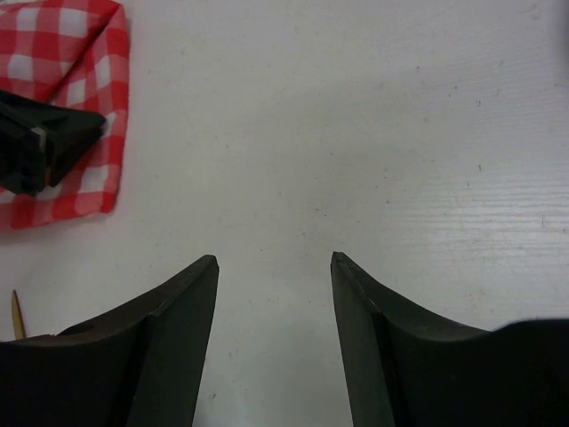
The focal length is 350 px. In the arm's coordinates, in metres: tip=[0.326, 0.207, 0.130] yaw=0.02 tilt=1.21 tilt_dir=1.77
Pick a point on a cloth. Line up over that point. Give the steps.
Cloth: at (64, 48)
Going straight down, the gripper lands at: (344, 284)
Offset right in the image ≈ -0.291 m
Offset up in the image ≈ 0.269 m
Image right, in the arm's axes = (cos(yaw), sin(yaw)) = (cos(0.02), sin(0.02)) = (1.000, 0.020)
Image up, in the arm's axes = (-sin(yaw), cos(yaw)) = (-0.020, 1.000)
Move = offset right × image right + offset up × image up = -0.291 × (1.000, 0.020) + 0.269 × (-0.020, 1.000) = (-0.296, 0.263) m
Goal = tip + move = (0.326, 0.207) + (-0.296, 0.263) = (0.030, 0.470) m
Length of the move = √((-0.296)² + 0.263²) = 0.396 m
Lined up before the move (within 0.02 m)? 0.396 ≥ 0.02, so no
